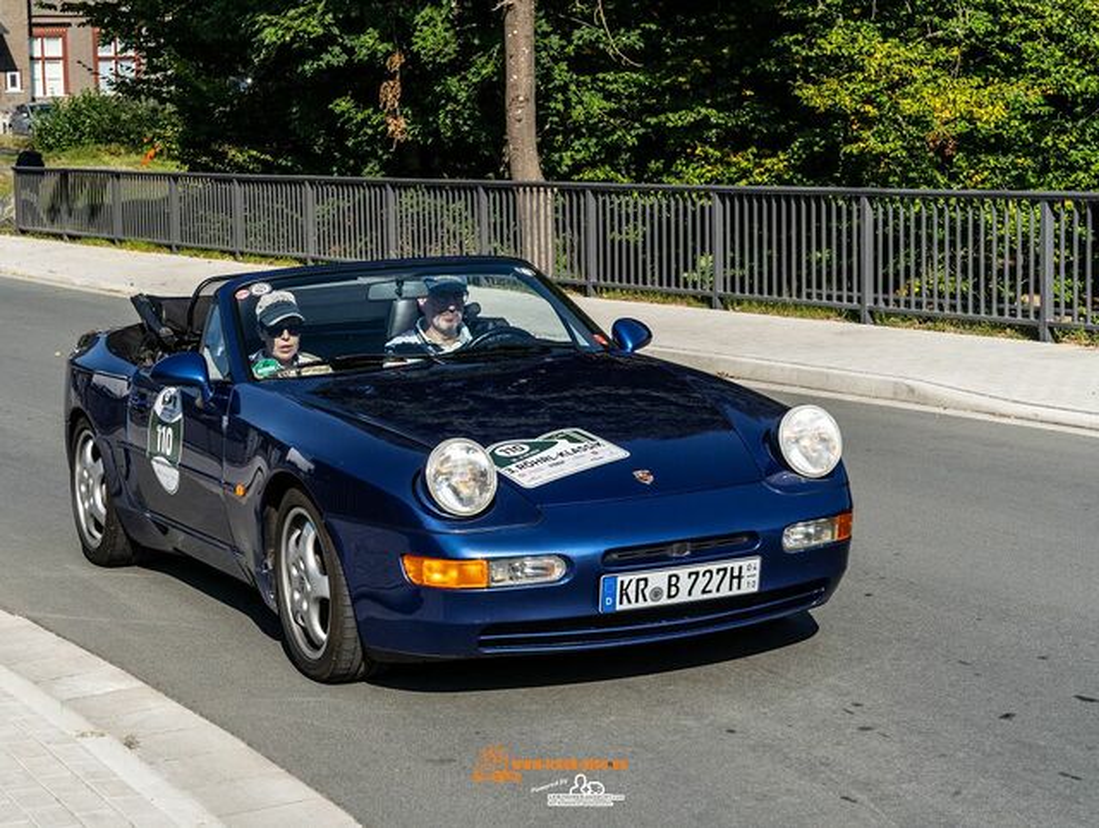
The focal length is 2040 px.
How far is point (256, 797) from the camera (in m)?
5.59
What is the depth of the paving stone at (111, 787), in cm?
553.5
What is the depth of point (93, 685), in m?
6.84
